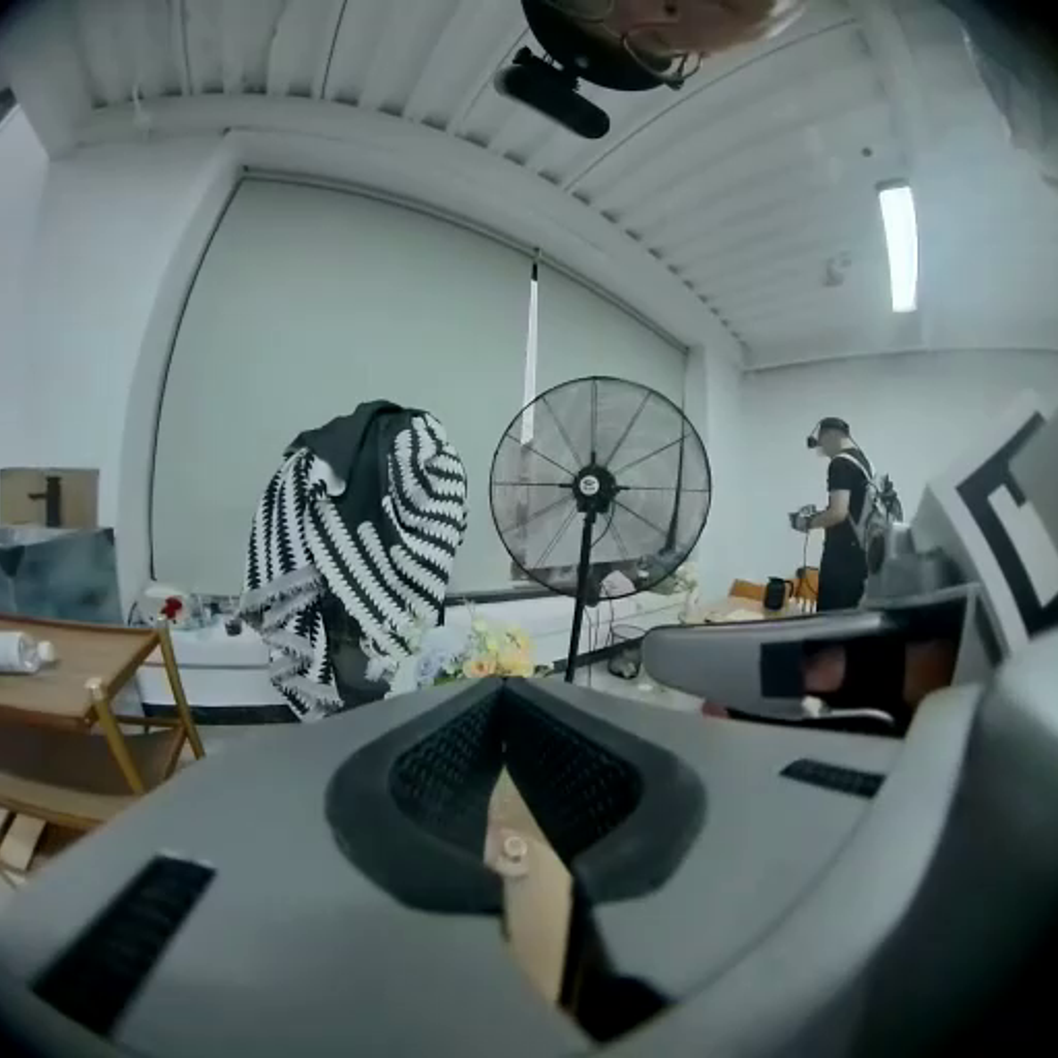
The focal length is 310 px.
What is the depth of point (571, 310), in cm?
169.4
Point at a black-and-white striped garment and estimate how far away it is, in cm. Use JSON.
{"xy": [379, 546], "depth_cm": 73.2}
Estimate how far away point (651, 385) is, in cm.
210.8
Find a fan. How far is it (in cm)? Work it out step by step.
Pixel: (600, 472)
Edge pixels: (525, 569), (676, 407)
Size in the image = √((676 − 525)² + (569 − 407)²) = 221 px
True size ≈ 76.2 cm
Distance from the camera = focal length × true size ÷ size in the image = 310 × 76.2 ÷ 221 = 106.9 cm
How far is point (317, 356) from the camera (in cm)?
112.0
